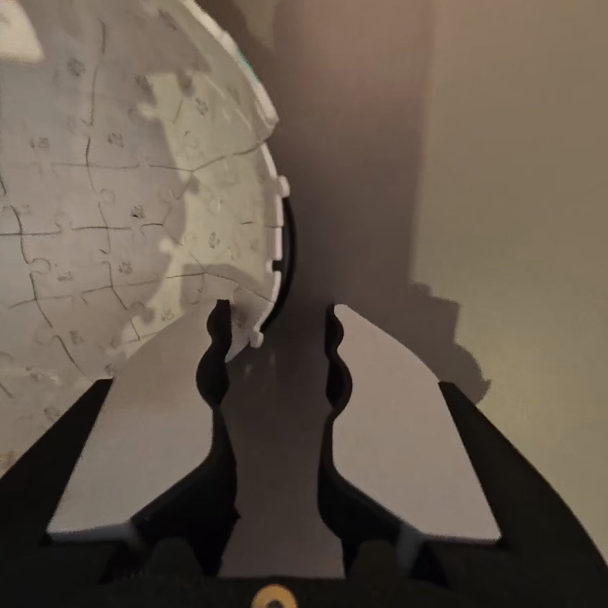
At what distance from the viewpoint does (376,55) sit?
0.133 meters

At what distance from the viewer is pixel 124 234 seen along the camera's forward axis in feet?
0.467

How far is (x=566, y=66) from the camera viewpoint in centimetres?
12.1

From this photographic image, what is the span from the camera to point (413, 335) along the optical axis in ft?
0.463

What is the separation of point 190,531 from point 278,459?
0.101 meters

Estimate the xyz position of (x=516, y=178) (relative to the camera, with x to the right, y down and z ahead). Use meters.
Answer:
(0.063, -0.037, 0.127)

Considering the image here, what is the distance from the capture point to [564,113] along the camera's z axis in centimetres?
12.2

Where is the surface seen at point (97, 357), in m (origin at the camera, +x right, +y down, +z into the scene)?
(-0.076, 0.020, 0.137)

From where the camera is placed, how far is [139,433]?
0.073m

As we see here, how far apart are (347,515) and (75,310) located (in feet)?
0.390

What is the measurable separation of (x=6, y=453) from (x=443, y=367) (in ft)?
0.454

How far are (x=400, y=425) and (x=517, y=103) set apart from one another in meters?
0.103

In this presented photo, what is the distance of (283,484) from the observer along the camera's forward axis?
0.164 meters

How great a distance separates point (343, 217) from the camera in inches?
5.60

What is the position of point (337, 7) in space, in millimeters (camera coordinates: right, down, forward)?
(10, -92, 134)

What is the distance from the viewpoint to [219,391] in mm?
105

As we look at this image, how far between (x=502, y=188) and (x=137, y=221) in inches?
4.80

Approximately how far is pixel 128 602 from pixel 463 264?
126 mm
